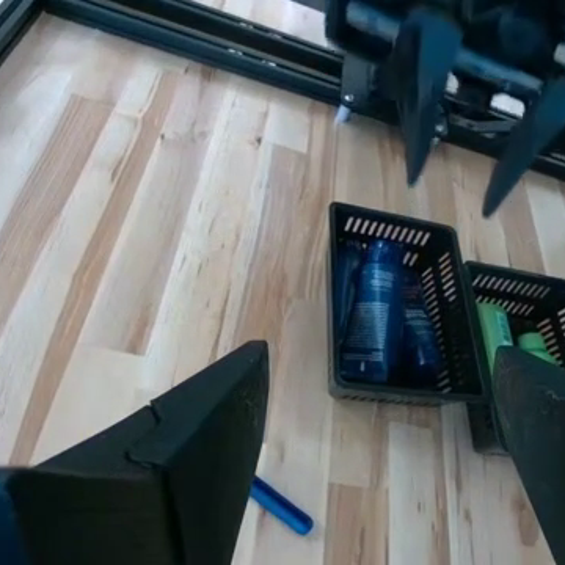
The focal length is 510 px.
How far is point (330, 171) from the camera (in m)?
0.504
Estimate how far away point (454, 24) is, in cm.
24.9
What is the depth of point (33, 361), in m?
0.318
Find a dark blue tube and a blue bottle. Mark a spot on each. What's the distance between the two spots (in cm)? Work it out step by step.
Dark blue tube: pixel (266, 495), depth ≈ 31.3 cm
Blue bottle: pixel (371, 346), depth ≈ 36.1 cm
Gap in the image plane ≈ 11.0 cm
Depth gap = 36.1 − 31.3 = 4.8 cm
Straight-line distance = √(gap in the image plane² + depth gap²) = √(11.0² + 4.8²) = 12.0 cm
